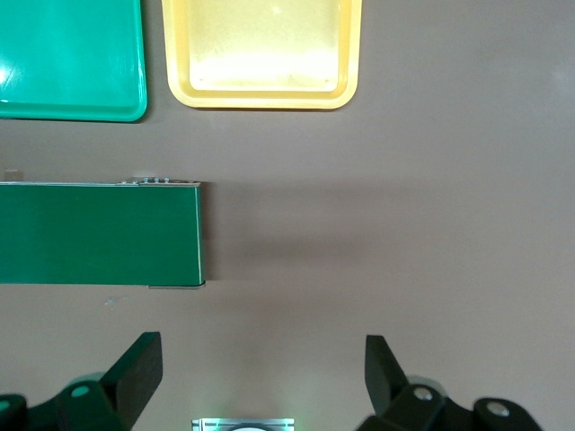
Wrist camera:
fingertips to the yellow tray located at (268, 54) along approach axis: 37 cm
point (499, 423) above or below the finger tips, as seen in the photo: below
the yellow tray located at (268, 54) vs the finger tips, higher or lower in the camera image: higher
